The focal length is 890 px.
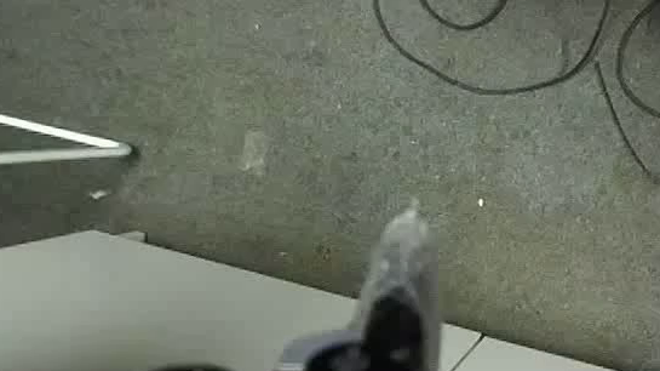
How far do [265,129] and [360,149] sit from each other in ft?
0.53

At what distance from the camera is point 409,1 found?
134.6 cm

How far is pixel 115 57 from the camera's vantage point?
153.8 centimetres

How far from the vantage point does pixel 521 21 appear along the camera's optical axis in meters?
1.28

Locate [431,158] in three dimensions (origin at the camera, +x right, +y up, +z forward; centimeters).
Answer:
(15.5, 4.1, 134.3)

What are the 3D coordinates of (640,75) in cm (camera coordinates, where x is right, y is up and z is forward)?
(44.1, 15.8, 122.1)

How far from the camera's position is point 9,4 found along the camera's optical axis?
1.61 m

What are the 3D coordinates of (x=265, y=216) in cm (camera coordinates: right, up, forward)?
(-9.8, -5.0, 145.1)

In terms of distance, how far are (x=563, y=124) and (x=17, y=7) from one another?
938 mm

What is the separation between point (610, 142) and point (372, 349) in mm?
1190

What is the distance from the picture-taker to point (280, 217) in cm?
144.2

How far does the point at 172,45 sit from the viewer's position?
149.8cm

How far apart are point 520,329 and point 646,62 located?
434 millimetres

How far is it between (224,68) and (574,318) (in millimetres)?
675

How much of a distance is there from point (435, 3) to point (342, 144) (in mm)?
260

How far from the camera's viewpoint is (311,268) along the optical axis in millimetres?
1426

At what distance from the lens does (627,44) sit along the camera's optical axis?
4.022ft

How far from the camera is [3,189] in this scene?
1.64 meters
